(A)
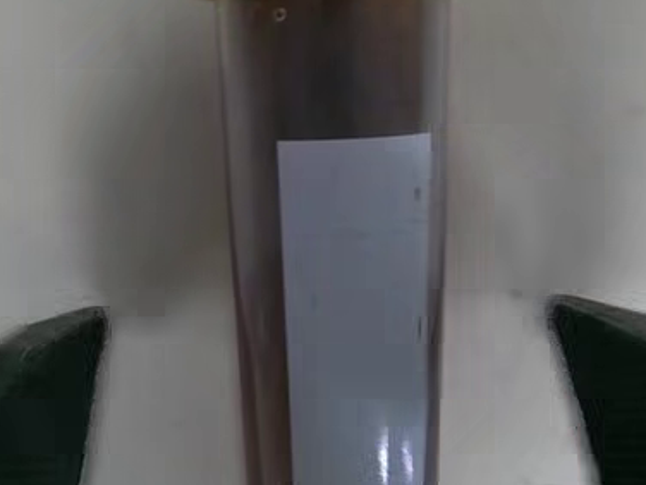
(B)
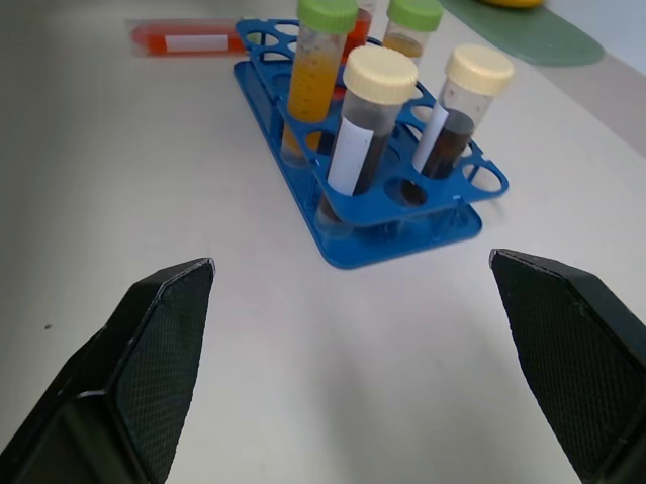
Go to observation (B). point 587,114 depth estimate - 448mm
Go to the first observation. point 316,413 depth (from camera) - 85mm
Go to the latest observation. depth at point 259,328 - 218mm
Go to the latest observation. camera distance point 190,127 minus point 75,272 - 95mm
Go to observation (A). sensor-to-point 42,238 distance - 102mm
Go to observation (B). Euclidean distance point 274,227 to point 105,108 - 175mm
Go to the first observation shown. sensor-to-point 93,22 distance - 94mm
